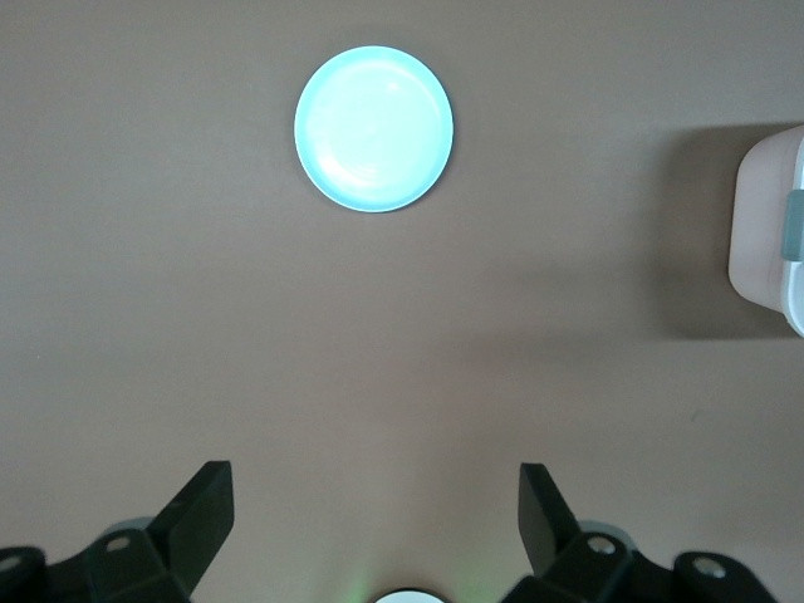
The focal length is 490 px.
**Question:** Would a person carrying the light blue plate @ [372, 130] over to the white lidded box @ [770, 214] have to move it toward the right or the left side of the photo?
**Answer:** right

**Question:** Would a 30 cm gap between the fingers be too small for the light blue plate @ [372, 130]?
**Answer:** no

